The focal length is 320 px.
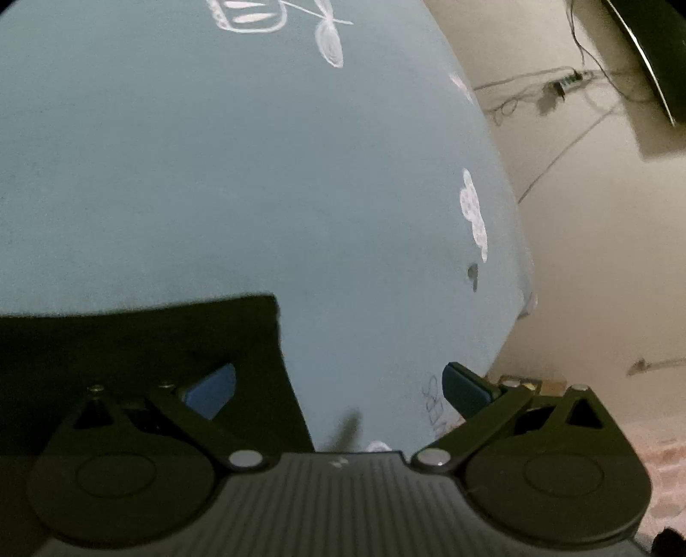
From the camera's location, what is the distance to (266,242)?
0.17m

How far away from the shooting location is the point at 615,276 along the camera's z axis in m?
0.89

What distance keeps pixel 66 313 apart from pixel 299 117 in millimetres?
186

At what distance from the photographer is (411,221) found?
28.8 centimetres

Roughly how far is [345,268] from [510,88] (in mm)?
1215

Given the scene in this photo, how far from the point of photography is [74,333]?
3.74 inches

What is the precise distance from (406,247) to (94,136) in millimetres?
248

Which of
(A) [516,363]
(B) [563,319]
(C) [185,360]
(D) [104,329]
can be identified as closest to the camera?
(D) [104,329]

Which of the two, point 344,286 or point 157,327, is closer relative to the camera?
point 157,327

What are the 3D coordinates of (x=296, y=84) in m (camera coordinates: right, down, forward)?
(-0.032, -0.152, 0.201)

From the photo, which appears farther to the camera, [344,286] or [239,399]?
[344,286]

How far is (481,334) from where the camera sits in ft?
1.30

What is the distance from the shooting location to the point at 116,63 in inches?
4.23

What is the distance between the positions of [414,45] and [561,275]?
41.94 inches

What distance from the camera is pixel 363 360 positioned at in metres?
0.22

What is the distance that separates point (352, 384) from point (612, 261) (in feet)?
4.09

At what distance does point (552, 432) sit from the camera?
0.06 metres

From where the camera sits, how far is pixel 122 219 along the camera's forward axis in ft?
0.39

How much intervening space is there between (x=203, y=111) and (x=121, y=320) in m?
0.12

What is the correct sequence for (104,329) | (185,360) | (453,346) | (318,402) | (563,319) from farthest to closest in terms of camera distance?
(563,319)
(453,346)
(318,402)
(185,360)
(104,329)

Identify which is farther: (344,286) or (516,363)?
(516,363)

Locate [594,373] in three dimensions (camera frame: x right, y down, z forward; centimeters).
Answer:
(110.3, 36.3, 102.4)

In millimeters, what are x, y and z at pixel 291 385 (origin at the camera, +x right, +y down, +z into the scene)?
(-27, 54, 176)
